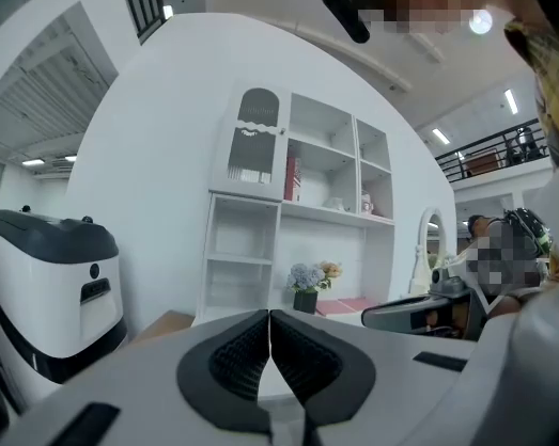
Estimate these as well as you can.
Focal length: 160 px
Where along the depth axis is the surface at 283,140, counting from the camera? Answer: Approximately 68.9 cm
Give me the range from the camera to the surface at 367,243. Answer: Approximately 102.4 cm
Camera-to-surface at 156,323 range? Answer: Approximately 49.2 cm
